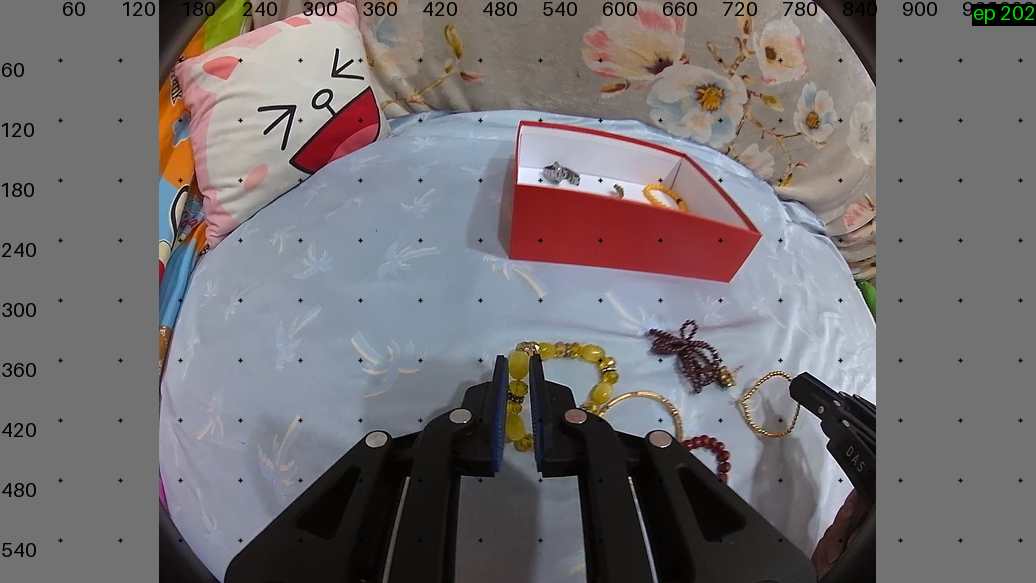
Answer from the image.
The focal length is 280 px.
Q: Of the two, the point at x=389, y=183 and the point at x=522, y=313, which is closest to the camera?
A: The point at x=522, y=313.
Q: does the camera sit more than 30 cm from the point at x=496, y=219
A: No.
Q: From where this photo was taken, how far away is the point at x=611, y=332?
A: 17.7 cm.
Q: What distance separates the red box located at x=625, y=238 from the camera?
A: 19.2 cm.
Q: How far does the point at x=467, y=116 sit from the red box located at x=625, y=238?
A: 38.9 cm.
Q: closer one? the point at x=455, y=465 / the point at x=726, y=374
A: The point at x=455, y=465.
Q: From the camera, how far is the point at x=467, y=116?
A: 41.5 cm.
